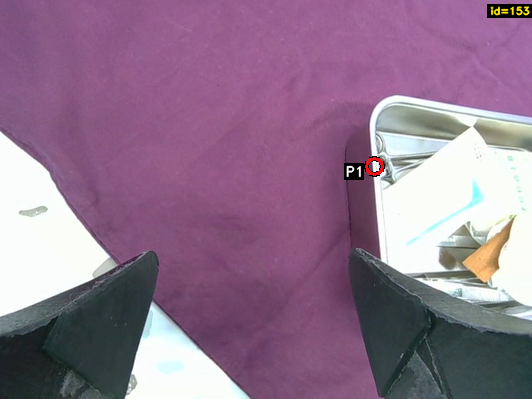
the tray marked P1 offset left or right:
right 74 millimeters
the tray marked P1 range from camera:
204 millimeters
